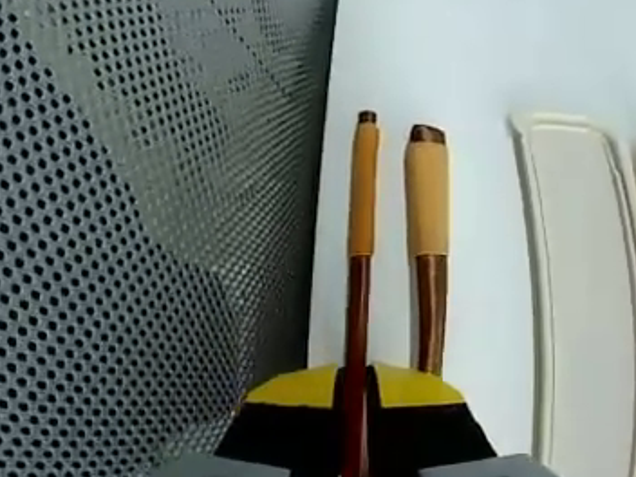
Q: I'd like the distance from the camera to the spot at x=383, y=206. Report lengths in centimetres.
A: The depth is 14.7 cm.
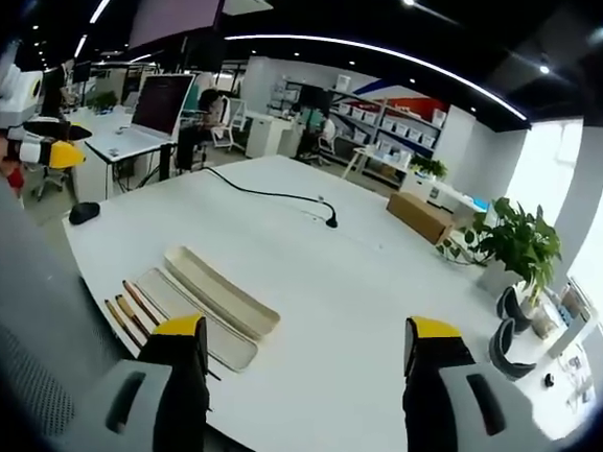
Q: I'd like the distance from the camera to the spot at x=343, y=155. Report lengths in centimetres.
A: The depth is 520.1 cm.
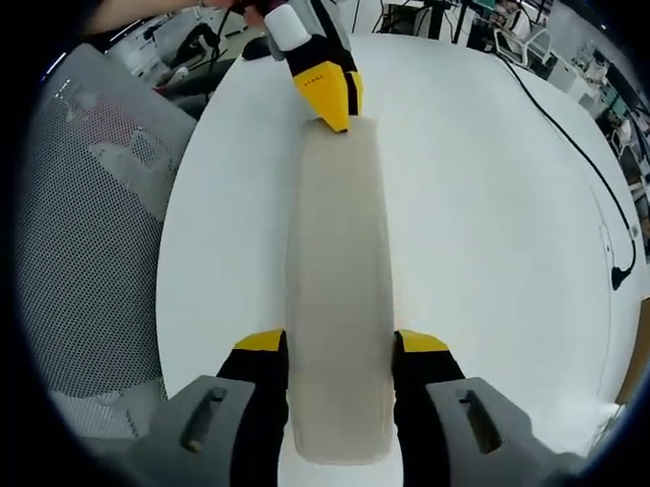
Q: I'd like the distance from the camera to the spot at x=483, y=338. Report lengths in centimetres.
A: The depth is 11.7 cm.
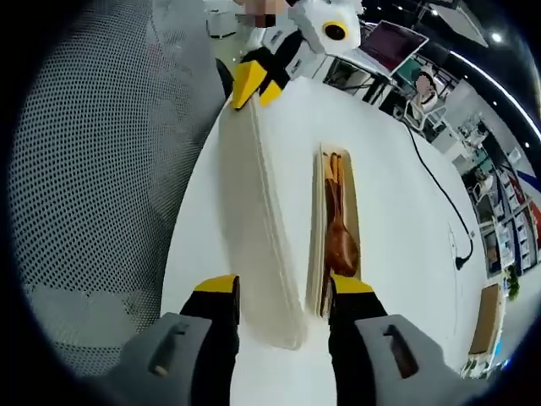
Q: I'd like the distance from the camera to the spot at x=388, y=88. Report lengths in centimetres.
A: The depth is 167.4 cm.
